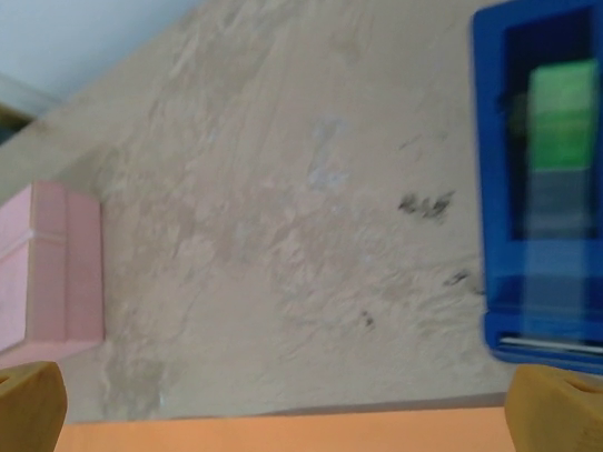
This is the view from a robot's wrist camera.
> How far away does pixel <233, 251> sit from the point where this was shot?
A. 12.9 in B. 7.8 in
A
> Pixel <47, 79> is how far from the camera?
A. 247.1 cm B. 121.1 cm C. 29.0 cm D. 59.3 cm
D
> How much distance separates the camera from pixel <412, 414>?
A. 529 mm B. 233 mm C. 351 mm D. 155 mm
B
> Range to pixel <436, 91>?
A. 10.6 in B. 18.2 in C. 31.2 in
A
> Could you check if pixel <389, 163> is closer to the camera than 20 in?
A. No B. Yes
B
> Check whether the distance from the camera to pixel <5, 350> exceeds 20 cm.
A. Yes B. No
A
